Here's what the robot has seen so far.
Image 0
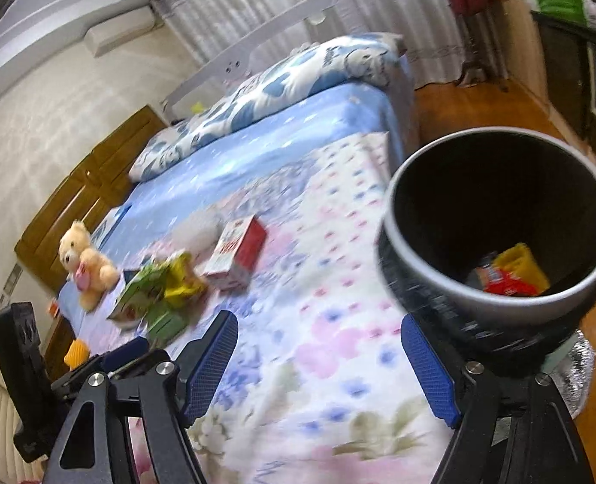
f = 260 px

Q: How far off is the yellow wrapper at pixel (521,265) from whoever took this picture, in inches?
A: about 8.0 in
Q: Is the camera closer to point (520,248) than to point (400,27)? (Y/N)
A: Y
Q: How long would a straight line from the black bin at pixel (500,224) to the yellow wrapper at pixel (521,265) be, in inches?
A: about 2.2 in
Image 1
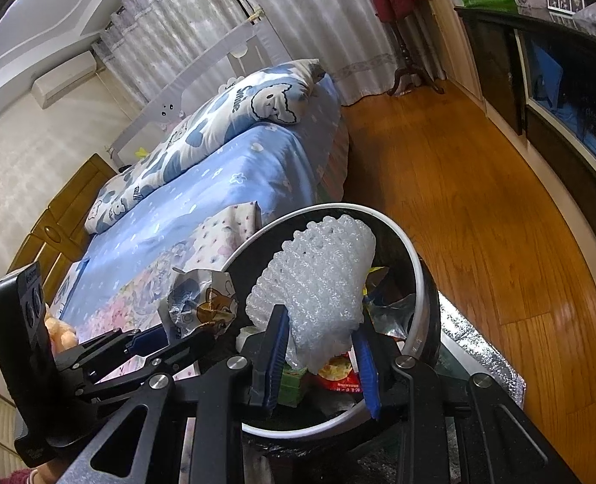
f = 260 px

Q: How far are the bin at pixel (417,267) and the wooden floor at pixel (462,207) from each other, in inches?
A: about 35.6 in
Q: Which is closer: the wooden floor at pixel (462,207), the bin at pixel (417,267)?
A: the bin
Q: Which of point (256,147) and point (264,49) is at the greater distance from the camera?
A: point (264,49)
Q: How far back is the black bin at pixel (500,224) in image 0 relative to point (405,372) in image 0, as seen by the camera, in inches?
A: about 3.7 in
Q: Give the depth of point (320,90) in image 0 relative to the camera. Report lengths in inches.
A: about 32.1 in
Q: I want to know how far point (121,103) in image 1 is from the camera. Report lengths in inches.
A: about 86.4 in
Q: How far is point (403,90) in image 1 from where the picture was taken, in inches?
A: about 68.2 in
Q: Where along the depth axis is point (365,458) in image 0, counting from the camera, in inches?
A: about 4.6 in
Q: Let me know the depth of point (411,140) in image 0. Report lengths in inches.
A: about 36.1 in
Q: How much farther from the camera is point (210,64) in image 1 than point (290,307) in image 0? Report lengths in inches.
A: 42.4 in
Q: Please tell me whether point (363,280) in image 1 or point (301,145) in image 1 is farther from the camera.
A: point (301,145) in image 1
